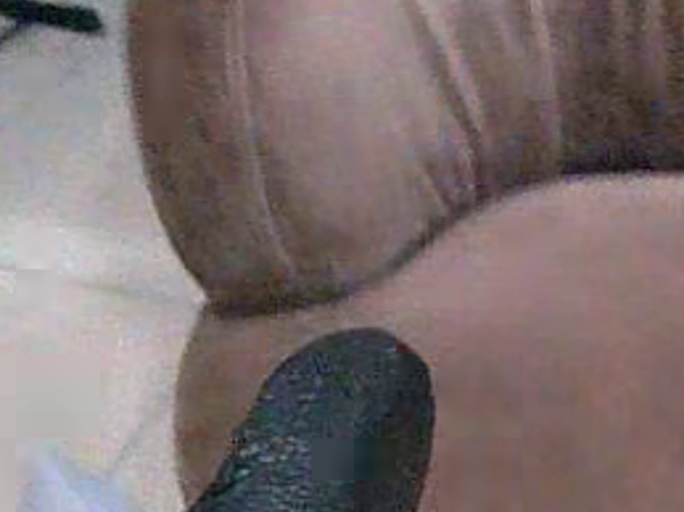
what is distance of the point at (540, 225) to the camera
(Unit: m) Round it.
0.80m
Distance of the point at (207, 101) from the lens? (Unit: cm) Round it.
67cm
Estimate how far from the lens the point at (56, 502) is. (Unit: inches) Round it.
26in
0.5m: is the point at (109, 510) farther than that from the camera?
yes
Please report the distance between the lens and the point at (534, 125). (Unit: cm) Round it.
83cm
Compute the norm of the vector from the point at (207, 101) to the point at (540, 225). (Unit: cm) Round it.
27cm
